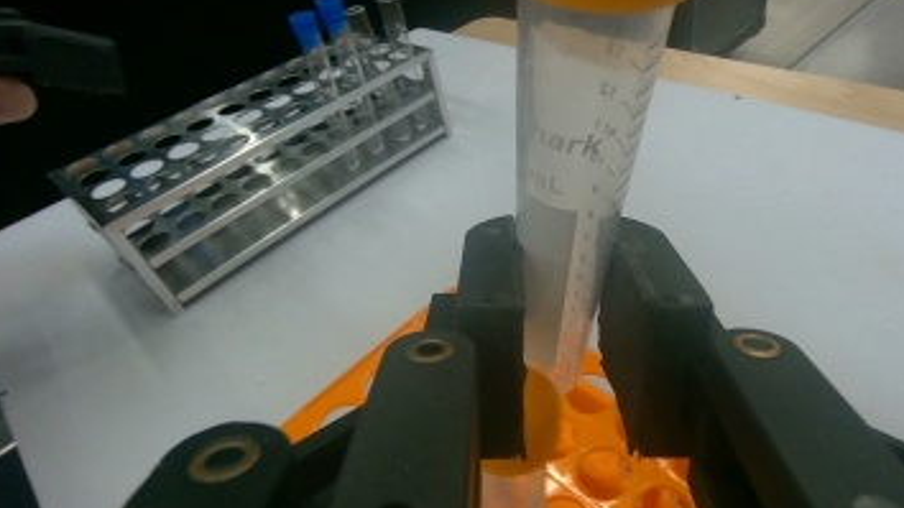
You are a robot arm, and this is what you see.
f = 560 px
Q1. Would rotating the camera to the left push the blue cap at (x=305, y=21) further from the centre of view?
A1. no

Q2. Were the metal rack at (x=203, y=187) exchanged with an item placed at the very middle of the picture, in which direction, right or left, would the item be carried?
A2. left

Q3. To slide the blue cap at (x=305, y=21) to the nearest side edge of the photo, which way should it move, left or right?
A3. left

